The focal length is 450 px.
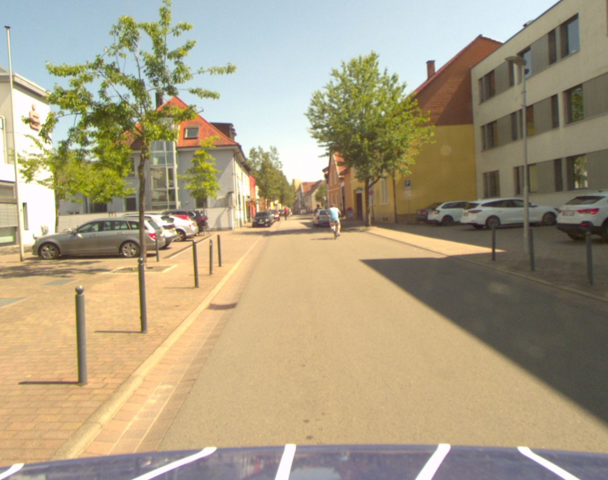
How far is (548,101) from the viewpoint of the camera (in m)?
23.8

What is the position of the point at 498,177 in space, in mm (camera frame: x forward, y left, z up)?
(33179, -14025, 4581)

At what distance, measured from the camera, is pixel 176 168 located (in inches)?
1479

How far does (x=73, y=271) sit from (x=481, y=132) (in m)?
28.0

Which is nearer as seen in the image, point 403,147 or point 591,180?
point 591,180

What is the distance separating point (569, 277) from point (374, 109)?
21.0 metres

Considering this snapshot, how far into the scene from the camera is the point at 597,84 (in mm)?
20277

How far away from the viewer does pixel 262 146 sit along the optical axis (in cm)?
4461

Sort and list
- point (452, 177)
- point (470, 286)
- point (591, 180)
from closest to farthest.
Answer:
1. point (470, 286)
2. point (591, 180)
3. point (452, 177)

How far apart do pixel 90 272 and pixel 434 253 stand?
10.6 m

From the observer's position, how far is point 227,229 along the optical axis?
36.9 m

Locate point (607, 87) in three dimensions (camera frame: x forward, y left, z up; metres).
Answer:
(19.64, -13.01, 6.60)

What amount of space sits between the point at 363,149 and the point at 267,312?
2156cm

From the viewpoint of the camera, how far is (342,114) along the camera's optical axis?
28370 mm

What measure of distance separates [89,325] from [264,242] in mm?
16385

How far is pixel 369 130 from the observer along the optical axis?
2744 cm

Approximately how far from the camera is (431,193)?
108 ft

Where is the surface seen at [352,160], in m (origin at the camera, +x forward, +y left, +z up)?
(32.32, -3.41, 5.75)

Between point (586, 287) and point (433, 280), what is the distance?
2736 mm

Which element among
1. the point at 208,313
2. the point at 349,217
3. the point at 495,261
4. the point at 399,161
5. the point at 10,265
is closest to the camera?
the point at 208,313

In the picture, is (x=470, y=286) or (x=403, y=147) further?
(x=403, y=147)

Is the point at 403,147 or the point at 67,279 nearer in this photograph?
the point at 67,279

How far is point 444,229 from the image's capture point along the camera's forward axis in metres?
25.6
